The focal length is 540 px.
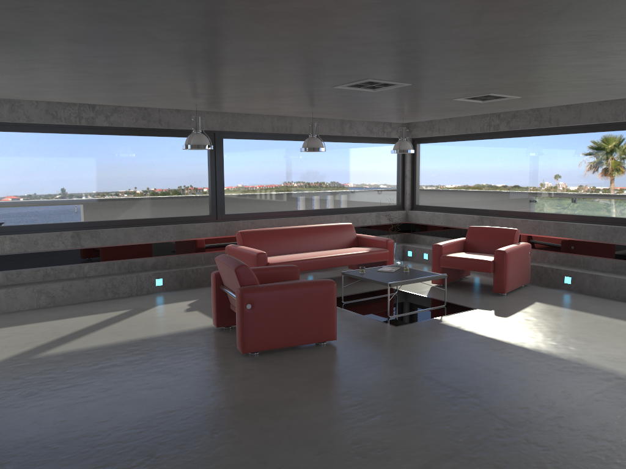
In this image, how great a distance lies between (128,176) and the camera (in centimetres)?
820

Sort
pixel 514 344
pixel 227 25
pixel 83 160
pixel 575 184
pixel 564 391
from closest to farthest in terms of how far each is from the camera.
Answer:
pixel 227 25, pixel 564 391, pixel 514 344, pixel 83 160, pixel 575 184

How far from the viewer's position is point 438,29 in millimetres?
3320

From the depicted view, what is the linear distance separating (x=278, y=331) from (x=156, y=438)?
188cm

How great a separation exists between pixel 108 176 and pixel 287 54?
195 inches

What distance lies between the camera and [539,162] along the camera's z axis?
8950 mm

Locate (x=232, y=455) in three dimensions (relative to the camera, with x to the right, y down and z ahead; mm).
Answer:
(-506, 1396, 3414)

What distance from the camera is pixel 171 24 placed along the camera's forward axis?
3.17m

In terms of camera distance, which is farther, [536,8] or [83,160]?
[83,160]

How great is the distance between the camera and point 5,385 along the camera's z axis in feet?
15.1

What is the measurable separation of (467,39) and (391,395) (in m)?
2.71

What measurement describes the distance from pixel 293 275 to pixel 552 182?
492 cm

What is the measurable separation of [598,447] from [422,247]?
23.5 ft

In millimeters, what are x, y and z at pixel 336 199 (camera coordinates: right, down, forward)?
(453, -677, 10445)

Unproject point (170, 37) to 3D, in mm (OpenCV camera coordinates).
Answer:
(-917, -1266, 3481)

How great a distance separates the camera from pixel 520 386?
4.49 meters

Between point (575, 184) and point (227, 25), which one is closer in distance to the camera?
point (227, 25)

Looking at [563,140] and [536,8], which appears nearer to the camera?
[536,8]

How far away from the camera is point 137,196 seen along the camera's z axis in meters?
8.30

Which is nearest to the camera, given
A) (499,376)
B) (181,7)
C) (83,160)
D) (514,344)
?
(181,7)

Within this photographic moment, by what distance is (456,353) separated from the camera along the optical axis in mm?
5312

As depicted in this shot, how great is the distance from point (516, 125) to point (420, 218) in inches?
108

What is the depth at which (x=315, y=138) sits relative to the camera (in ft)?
25.8
